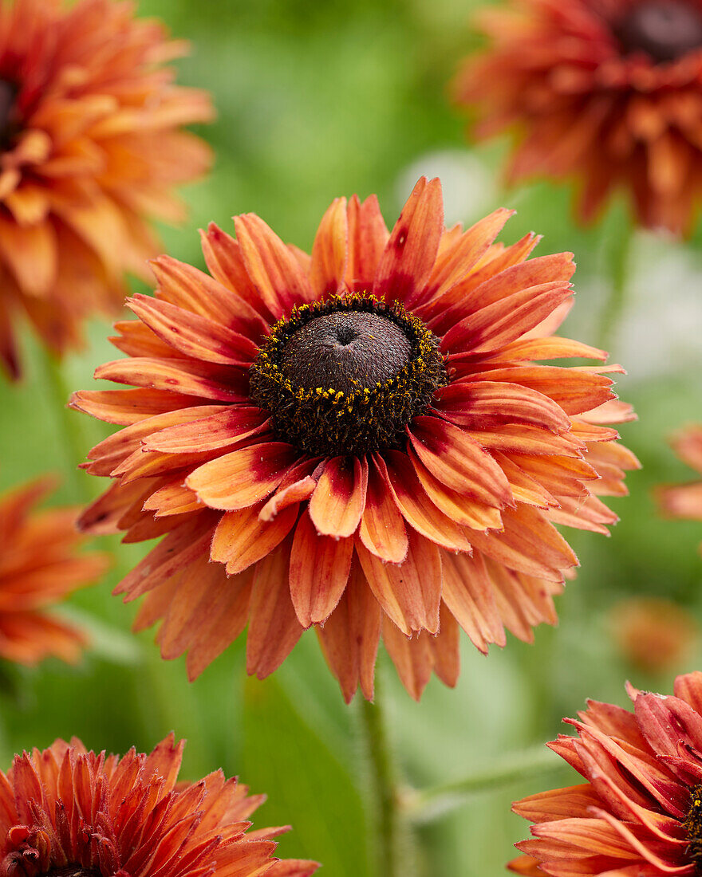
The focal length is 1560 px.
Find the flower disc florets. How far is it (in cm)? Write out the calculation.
Pixel: (348, 375)
Endpoints: (251, 394), (442, 357)
Size in pixels = √((442 - 251)² + (394 - 357)²) = 195 px
Physical size ≈ 2.6 cm
Distance = focal length × physical size / size in pixels = 1560 × 2.6 / 195 = 20.8 cm
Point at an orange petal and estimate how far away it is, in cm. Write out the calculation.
Pixel: (317, 572)
Endpoints: (308, 512), (315, 623)
Size in pixels = √((315 - 308)² + (623 - 512)²) = 111 px
Physical size ≈ 1.4 cm
Distance = focal length × physical size / size in pixels = 1560 × 1.4 / 111 = 19.7 cm
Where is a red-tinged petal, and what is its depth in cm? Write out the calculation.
Pixel: (172, 377)
Endpoints: (98, 367), (244, 391)
Size in pixels = √((244 - 98)² + (391 - 367)²) = 148 px
Physical size ≈ 1.9 cm
Distance = focal length × physical size / size in pixels = 1560 × 1.9 / 148 = 20.0 cm
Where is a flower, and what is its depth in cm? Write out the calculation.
Pixel: (352, 442)
Endpoints: (85, 512), (607, 385)
Size in pixels = √((607 - 85)² + (512 - 385)²) = 537 px
Physical size ≈ 7.0 cm
Distance = focal length × physical size / size in pixels = 1560 × 7.0 / 537 = 20.3 cm
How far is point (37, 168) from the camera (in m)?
0.284
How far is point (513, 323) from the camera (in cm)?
20.0
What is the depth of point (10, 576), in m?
0.288
